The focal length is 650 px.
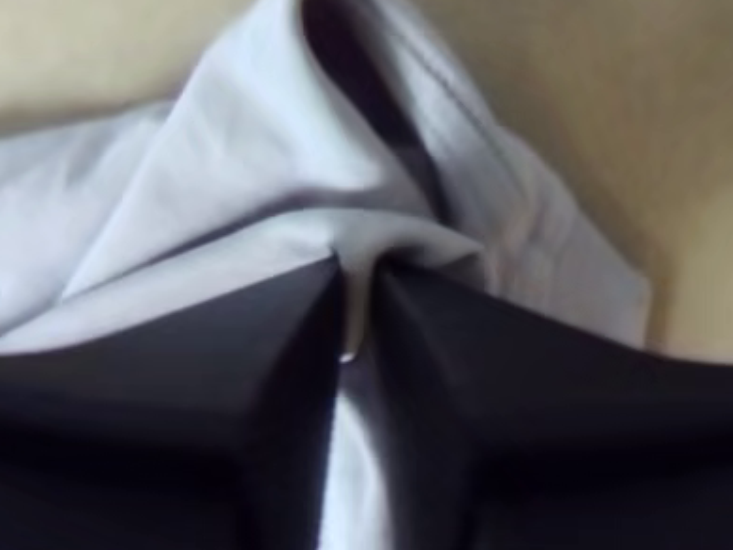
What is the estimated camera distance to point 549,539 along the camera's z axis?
39mm

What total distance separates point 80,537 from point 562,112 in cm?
11.1

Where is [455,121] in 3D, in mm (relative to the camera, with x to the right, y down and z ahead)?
(14, -25, 103)

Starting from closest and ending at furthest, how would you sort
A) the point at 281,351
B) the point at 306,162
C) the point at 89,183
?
the point at 281,351 → the point at 306,162 → the point at 89,183

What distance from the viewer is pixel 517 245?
10.9 cm

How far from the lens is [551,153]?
0.396ft

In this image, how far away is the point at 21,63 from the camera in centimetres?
15.4

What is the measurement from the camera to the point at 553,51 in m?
0.117

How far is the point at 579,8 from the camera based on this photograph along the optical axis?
0.375ft

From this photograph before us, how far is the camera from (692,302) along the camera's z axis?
4.64 inches

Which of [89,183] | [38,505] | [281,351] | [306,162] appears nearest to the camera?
[38,505]

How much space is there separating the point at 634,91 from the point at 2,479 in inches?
4.66

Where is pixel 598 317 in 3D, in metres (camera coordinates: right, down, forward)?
(0.043, 0.009, 0.116)

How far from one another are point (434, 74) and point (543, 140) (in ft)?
0.101

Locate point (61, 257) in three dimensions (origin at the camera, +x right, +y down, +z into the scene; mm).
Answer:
(-75, -1, 150)

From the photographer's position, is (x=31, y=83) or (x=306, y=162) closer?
(x=306, y=162)

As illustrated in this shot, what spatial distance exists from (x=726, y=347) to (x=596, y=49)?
0.066 meters

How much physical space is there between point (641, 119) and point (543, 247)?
3.3cm

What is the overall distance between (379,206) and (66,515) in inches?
3.07

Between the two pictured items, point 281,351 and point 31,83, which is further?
point 31,83

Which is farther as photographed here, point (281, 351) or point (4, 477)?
point (281, 351)

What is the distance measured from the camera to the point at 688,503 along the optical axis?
0.040 meters

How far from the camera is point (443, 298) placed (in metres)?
0.084
